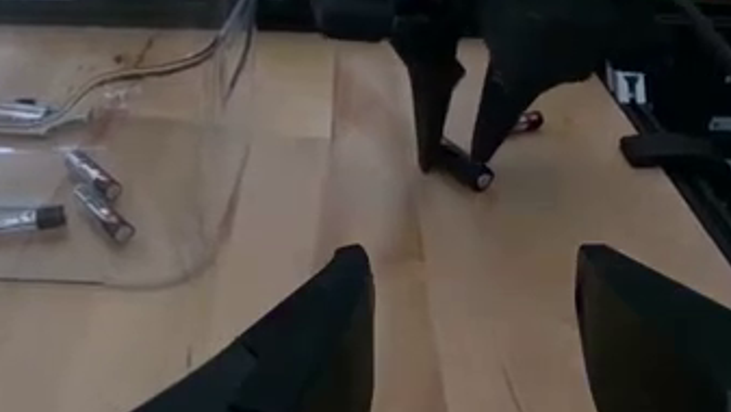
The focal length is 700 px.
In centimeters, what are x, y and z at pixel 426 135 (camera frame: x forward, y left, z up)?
(37.6, -3.3, 3.8)

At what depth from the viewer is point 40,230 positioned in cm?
34.0

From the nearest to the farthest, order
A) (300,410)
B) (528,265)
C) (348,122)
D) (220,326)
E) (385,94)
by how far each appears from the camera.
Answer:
(300,410)
(220,326)
(528,265)
(348,122)
(385,94)

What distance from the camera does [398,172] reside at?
395 millimetres

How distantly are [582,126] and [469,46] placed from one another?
0.462 feet

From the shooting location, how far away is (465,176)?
15.08 inches

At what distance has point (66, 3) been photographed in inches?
21.27

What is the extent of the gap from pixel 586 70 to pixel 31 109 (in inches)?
12.96

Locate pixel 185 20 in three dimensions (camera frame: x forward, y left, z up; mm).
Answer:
(545, 139, 145)

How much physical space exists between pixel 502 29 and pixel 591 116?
184 mm

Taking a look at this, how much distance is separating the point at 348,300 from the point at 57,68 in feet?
1.515

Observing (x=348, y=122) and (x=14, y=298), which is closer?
(x=14, y=298)

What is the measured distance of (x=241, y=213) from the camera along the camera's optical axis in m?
0.358

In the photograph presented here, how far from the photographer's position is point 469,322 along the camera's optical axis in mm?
301

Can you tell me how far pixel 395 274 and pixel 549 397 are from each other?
89 millimetres

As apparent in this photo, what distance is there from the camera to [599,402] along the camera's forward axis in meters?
0.096

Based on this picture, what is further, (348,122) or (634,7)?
(348,122)

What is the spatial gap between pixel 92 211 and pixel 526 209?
0.220 m

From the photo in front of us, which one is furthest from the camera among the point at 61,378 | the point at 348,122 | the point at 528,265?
the point at 348,122

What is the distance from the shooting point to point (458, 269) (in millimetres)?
328

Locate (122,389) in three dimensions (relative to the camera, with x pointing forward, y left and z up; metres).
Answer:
(0.268, 0.089, -0.067)

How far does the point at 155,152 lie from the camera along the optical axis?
401 millimetres

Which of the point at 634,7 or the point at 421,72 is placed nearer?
the point at 634,7
